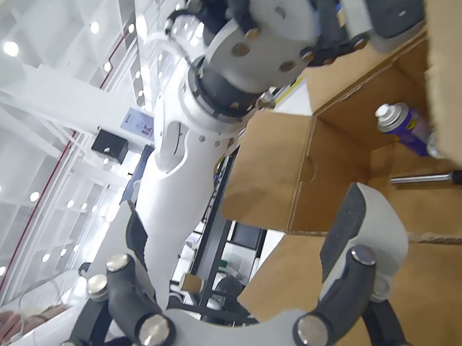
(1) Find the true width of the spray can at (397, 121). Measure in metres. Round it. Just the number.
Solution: 0.04
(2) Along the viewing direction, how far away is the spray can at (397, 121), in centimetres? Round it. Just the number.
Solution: 27
